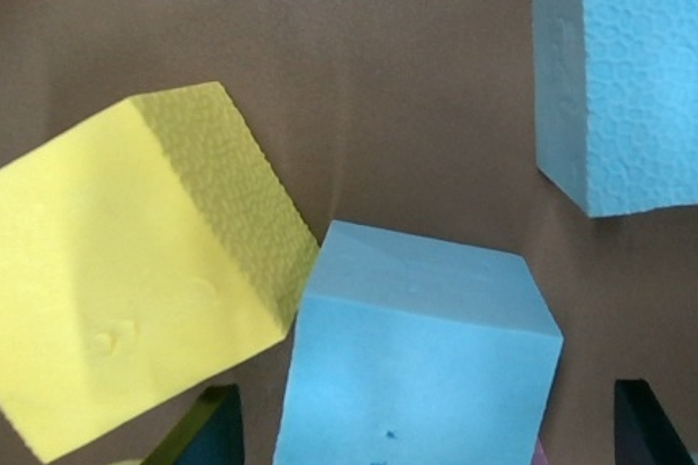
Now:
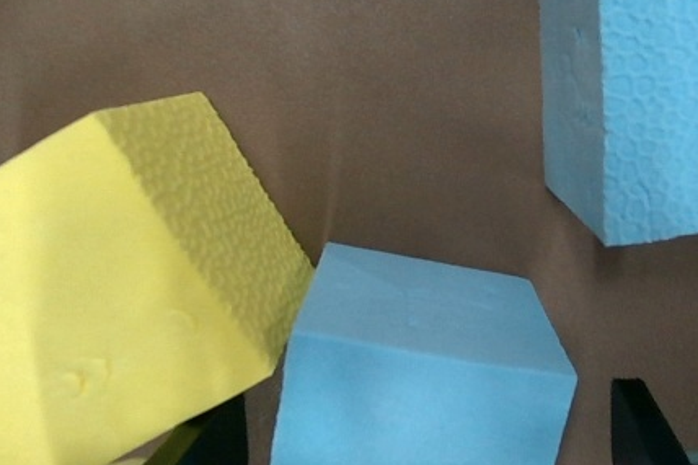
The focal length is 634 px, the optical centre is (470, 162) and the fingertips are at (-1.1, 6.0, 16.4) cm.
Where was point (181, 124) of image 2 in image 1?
[202, 111]
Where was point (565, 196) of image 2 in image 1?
[554, 175]
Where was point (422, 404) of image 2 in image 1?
[421, 362]
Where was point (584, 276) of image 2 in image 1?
[574, 253]
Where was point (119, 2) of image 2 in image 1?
out of view
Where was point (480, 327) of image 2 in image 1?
[475, 294]
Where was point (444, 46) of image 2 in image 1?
[442, 36]
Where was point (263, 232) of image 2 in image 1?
[274, 212]
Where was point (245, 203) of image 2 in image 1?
[258, 184]
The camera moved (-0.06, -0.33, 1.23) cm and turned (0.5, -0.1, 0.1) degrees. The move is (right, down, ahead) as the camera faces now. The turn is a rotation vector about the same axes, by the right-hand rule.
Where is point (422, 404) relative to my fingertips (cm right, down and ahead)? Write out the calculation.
In image 1: (421, 362)
Lens distortion: small
Without the rotation = (421, 362) rotated by (-0.5, 0.1, -0.1) degrees = (422, 368)
Parallax in y = 368 − 404 = -36 px
Pixels from centre = 368 − 162 = 206 px
Depth = (focal length × move down − pixels from centre × move ahead) / parallax = (634 × (-0.33) − 206 × 1.23) / (-36) = (-209.22 − 253.38) / (-36) = -462.6 / (-36) = 12.9 cm
Right of the camera = (x − centre x) × depth / focal length = (422 − 470) × 12.9 / 634 = -1.0 cm
Down from the camera = (y − centre y) × depth / focal length = (404 − 162) × 12.9 / 634 = 4.9 cm
Offset = (right, down, depth) − fingertips = (-1.0, 4.9, 12.9) − (-1.1, 6.0, 16.4) = (0.1, -1.1, -3.5) cm
Would closing now pinch that exact spot? maybe
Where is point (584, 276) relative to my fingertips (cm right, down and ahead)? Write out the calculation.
In image 1: (574, 253)
Lens distortion: small
Without the rotation = (574, 253) rotated by (-0.5, 0.1, -0.1) degrees = (575, 258)
Parallax in y = 258 − 276 = -18 px
Pixels from centre = 258 − 162 = 96 px
Depth = (focal length × move down − pixels from centre × move ahead) / parallax = (634 × (-0.33) − 96 × 1.23) / (-18) = (-209.22 − 118.08) / (-18) = -327.3 / (-18) = 18.2 cm
Right of the camera = (x − centre x) × depth / focal length = (584 − 470) × 18.2 / 634 = 3.3 cm
Down from the camera = (y − centre y) × depth / focal length = (276 − 162) × 18.2 / 634 = 3.3 cm
Offset = (right, down, depth) − fingertips = (3.3, 3.3, 18.2) − (-1.1, 6.0, 16.4) = (4.4, -2.7, 1.8) cm
Would closing now pinch that exact spot? no
